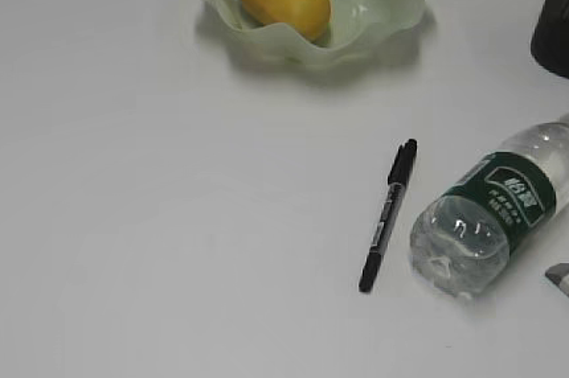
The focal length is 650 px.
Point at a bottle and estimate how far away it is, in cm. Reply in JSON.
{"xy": [469, 234], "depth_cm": 38.2}
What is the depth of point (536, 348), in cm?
39.1
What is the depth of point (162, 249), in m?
0.43
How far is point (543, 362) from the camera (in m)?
0.39
